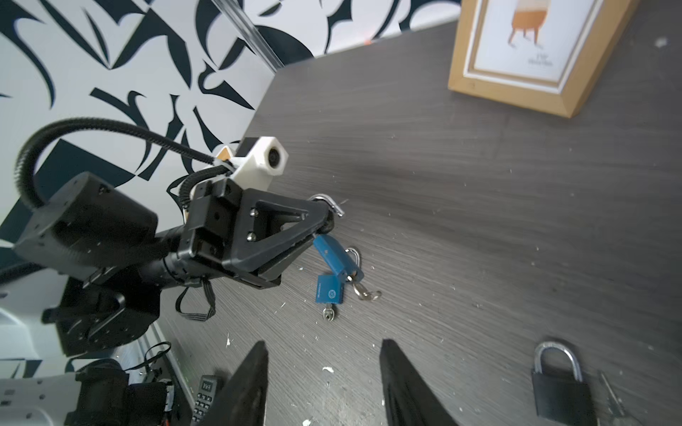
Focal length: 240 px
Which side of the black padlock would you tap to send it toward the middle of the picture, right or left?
Right.
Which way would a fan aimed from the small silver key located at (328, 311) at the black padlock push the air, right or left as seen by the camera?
Right.
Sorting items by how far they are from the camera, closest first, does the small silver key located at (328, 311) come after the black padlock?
Yes.
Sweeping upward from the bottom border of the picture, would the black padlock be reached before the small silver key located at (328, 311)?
Yes.
